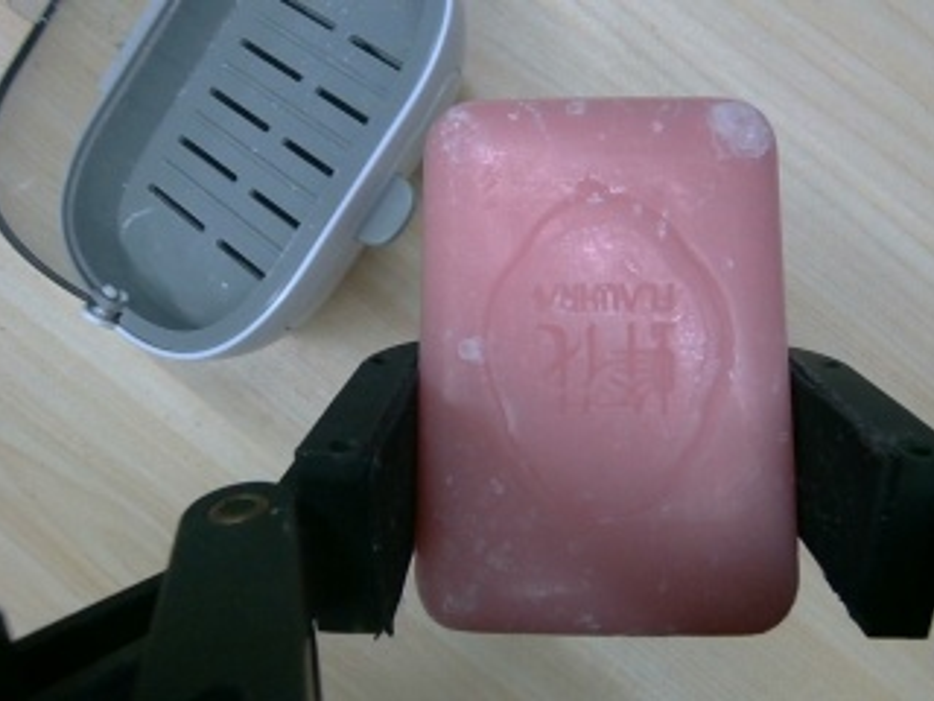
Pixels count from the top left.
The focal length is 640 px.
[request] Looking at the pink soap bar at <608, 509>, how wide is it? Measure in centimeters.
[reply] About 5.0 centimeters.
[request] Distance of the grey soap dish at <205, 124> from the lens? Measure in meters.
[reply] About 0.180 meters.
